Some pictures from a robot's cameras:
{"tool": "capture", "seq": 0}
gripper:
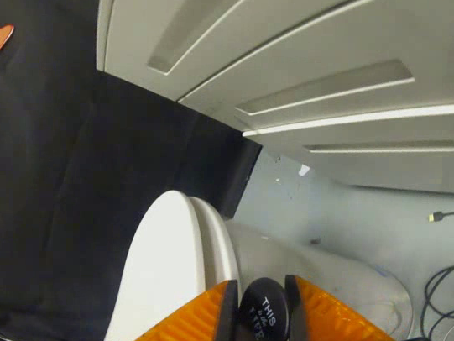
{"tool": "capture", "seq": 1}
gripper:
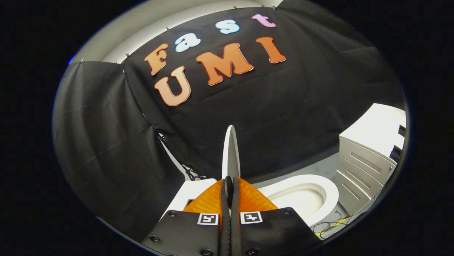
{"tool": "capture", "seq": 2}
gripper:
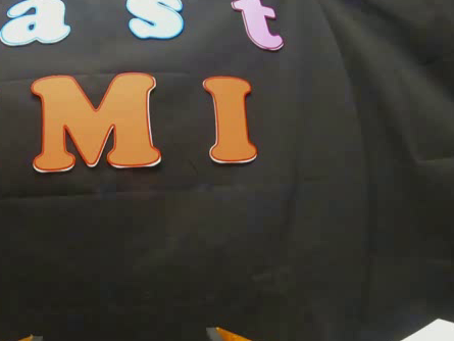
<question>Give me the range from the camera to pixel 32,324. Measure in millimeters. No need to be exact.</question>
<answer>877</answer>
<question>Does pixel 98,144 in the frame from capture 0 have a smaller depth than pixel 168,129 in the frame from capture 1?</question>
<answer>Yes.</answer>
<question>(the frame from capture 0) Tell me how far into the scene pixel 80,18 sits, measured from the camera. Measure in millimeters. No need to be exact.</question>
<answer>715</answer>
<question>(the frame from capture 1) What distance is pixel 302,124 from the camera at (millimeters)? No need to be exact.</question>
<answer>985</answer>
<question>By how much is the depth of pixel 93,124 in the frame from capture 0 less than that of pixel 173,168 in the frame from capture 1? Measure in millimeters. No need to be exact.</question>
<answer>259</answer>
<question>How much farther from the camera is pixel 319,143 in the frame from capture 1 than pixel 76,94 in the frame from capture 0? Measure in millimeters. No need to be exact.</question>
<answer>204</answer>
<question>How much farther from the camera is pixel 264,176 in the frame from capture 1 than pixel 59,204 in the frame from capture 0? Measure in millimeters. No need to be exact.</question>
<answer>334</answer>
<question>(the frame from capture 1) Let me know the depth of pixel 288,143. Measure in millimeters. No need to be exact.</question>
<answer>1067</answer>
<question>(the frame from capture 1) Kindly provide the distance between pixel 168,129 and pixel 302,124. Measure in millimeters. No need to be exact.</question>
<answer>1341</answer>
